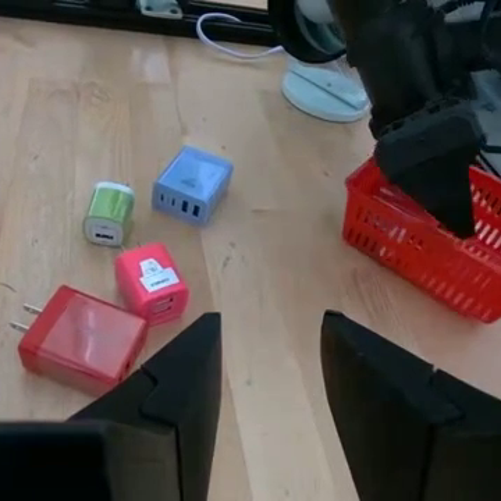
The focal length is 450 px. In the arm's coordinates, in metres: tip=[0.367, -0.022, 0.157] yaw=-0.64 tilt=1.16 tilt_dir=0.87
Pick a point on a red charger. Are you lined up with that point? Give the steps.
Red charger: pixel (155, 290)
Spot straight below the gripper: below the picture
Gap right in the picture: about -0.035 m
Gap up in the picture: about 0.102 m
Picture right, in the arm's axes = (cos(yaw), sin(yaw)) = (cos(-0.64), sin(-0.64)) = (0.802, -0.597)
Picture up, in the arm's axes = (-sin(yaw), cos(yaw)) = (0.597, 0.802)
Move = gap right * picture right + gap up * picture up = -0.035 * (0.802, -0.597) + 0.102 * (0.597, 0.802) = (0.033, 0.103) m
Target = tip + move = (0.367, -0.022) + (0.033, 0.103) = (0.400, 0.081) m
Distance to move = sqrt(0.033^2 + 0.103^2) = 0.108 m
Lined up (within 0.02 m)? 0.108 >= 0.02, so no
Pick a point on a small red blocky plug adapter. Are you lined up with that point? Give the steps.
Small red blocky plug adapter: pixel (80, 347)
Spot straight below the gripper: below the picture
Gap right in the picture: about -0.069 m
Gap up in the picture: about 0.064 m
Picture right, in the arm's axes = (cos(yaw), sin(yaw)) = (cos(-0.64), sin(-0.64)) = (0.802, -0.597)
Picture up, in the arm's axes = (-sin(yaw), cos(yaw)) = (0.597, 0.802)
Move = gap right * picture right + gap up * picture up = -0.069 * (0.802, -0.597) + 0.064 * (0.597, 0.802) = (-0.017, 0.093) m
Target = tip + move = (0.367, -0.022) + (-0.017, 0.093) = (0.350, 0.071) m
Distance to move = sqrt((-0.017)^2 + 0.093^2) = 0.095 m
Lined up (within 0.02 m)? 0.095 >= 0.02, so no
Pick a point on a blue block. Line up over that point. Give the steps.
Blue block: pixel (191, 183)
Spot straight below the gripper: below the picture
Gap right in the picture: about -0.021 m
Gap up in the picture: about 0.207 m
Picture right, in the arm's axes = (cos(yaw), sin(yaw)) = (cos(-0.64), sin(-0.64)) = (0.802, -0.597)
Picture up, in the arm's axes = (-sin(yaw), cos(yaw)) = (0.597, 0.802)
Move = gap right * picture right + gap up * picture up = -0.021 * (0.802, -0.597) + 0.207 * (0.597, 0.802) = (0.107, 0.179) m
Target = tip + move = (0.367, -0.022) + (0.107, 0.179) = (0.474, 0.157) m
Distance to move = sqrt(0.107^2 + 0.179^2) = 0.209 m
Lined up to begin with (within 0.02 m)? 0.209 >= 0.02, so no
